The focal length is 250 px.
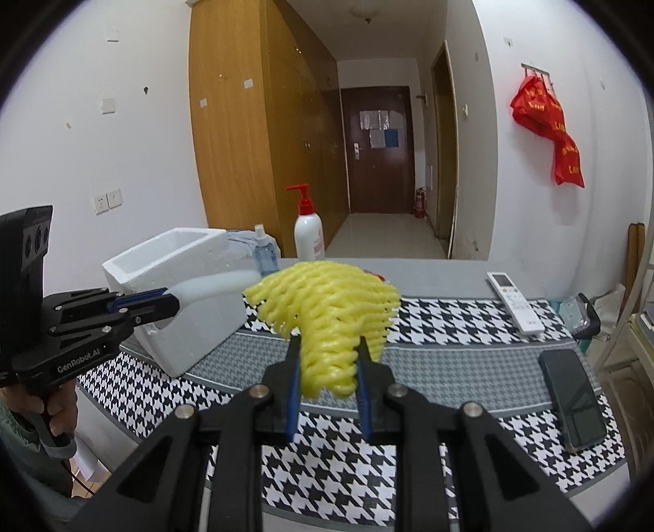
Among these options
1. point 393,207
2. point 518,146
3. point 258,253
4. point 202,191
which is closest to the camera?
point 258,253

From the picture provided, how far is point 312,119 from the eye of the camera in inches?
79.39

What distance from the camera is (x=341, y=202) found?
3393 millimetres

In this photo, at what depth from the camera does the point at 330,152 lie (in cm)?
269.7

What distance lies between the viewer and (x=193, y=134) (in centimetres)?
134.1

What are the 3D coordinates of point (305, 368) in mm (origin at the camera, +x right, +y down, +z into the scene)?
(-9, 36, 96)

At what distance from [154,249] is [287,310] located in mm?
392

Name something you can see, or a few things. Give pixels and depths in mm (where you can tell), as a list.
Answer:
- yellow foam net (327,315)
- dark phone (572,399)
- small blue spray bottle (265,258): 487 mm
- remote control (514,302): 342 mm
- white pump bottle (310,242): 416 mm

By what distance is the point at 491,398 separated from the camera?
0.726ft

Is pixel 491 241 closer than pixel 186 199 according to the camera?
Yes

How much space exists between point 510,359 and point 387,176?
3715mm

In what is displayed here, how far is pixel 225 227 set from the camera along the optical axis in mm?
1646

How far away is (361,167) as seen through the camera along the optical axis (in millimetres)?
3543

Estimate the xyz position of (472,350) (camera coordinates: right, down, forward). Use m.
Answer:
(0.201, 0.099, 0.296)

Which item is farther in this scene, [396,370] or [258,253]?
[258,253]

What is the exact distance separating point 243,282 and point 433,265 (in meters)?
0.45

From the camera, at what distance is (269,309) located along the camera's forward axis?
5.24 inches

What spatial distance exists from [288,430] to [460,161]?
208.8cm
